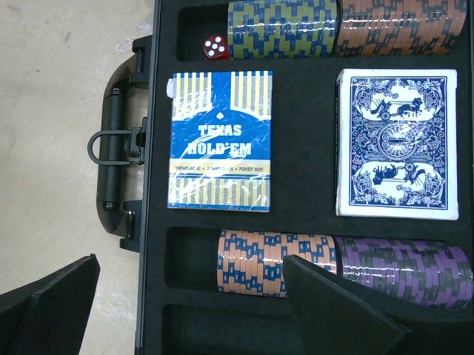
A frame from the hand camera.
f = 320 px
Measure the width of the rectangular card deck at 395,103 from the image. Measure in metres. Around 0.066 metres, I'd say.
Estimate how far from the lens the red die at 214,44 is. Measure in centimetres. Estimated at 22.8 centimetres.
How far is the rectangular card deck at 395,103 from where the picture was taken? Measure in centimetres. I'd say 19.2 centimetres.
